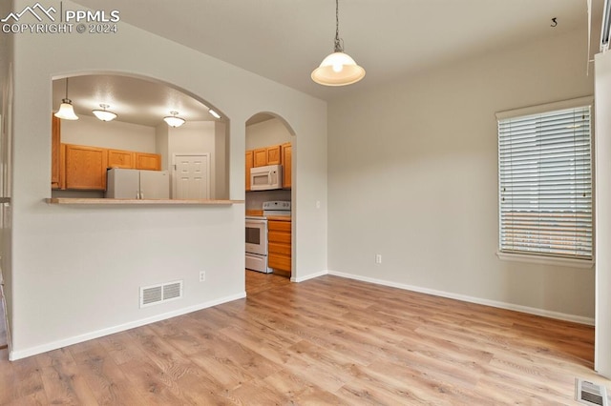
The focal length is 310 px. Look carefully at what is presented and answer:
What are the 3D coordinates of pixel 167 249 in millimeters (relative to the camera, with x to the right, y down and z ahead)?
(-1397, 469, 3174)

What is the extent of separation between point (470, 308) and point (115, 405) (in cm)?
328

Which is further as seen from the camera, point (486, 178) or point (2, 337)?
point (486, 178)

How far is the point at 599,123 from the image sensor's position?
210 cm

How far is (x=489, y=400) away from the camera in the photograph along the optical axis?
1797 mm

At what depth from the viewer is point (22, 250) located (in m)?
2.33

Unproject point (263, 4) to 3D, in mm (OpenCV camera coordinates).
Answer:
(-341, -1635, 2574)

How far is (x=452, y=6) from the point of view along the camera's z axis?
103 inches

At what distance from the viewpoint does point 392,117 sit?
14.0ft

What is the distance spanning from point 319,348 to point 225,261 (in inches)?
64.8

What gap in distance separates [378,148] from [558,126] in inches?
77.8

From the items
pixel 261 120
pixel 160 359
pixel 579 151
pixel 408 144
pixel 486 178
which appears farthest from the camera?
pixel 261 120

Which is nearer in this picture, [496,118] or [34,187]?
[34,187]

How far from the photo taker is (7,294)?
268cm

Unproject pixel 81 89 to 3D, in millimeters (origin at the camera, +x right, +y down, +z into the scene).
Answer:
(-3234, -1648, 4527)

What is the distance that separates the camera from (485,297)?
3.49m

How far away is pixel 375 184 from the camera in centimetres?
443

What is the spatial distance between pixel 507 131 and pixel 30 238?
4.45m

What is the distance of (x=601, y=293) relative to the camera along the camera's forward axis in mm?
2090

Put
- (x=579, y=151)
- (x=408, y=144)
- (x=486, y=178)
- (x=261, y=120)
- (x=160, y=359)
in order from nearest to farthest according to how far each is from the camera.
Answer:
(x=160, y=359), (x=579, y=151), (x=486, y=178), (x=408, y=144), (x=261, y=120)

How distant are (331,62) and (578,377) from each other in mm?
2628

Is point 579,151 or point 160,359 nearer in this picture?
point 160,359

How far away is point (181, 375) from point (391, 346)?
1.56 meters
